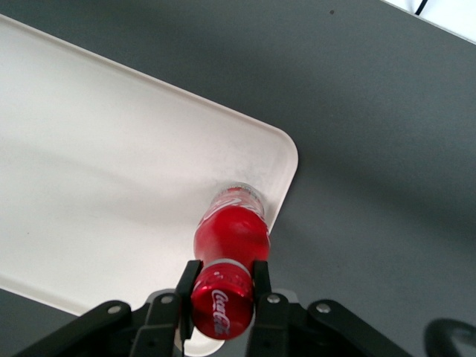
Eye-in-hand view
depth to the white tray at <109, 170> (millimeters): 309
